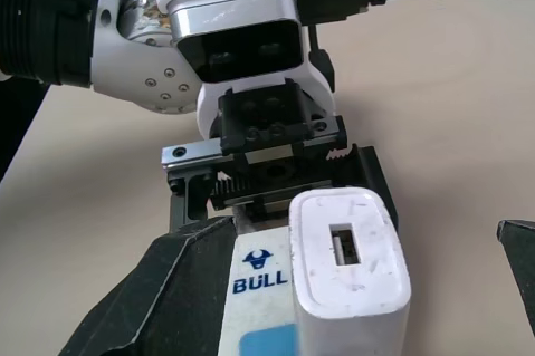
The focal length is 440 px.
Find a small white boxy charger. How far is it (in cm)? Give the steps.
Location: (352, 282)
Edges: (296, 311), (408, 305)
Span in pixels = sqrt((408 - 296)^2 + (311 - 305)^2) = 112 px
Physical span ≈ 2.7 cm
Depth = focal length * physical span / span in pixels = 440 * 2.7 / 112 = 10.6 cm
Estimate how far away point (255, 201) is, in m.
0.21
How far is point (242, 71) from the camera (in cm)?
17.3
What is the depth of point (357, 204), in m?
0.13
